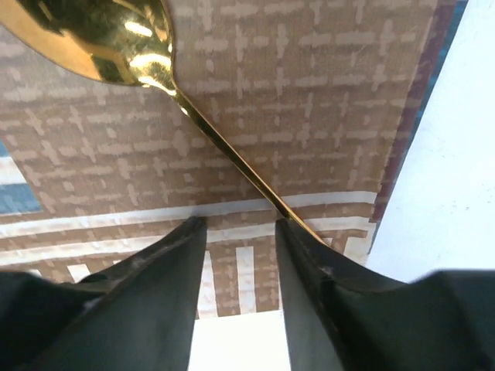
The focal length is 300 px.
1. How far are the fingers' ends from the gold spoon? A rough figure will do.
Distance from the claw tips to the gold spoon is estimated at 4 in.
